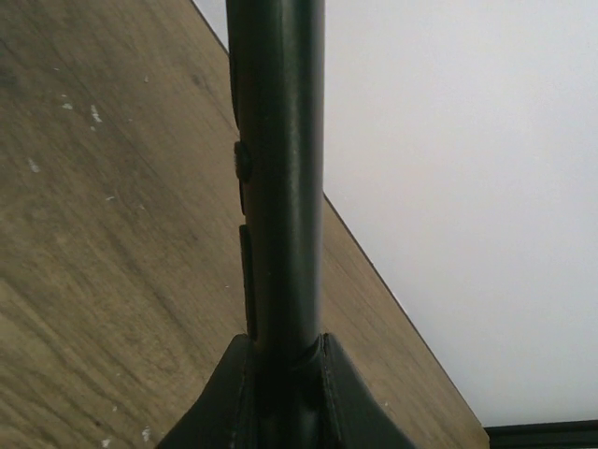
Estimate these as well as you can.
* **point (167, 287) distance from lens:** 27 cm
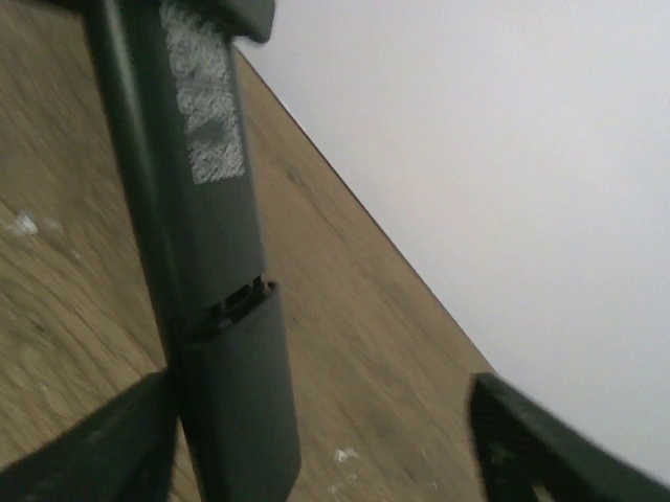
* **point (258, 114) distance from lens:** 52 cm
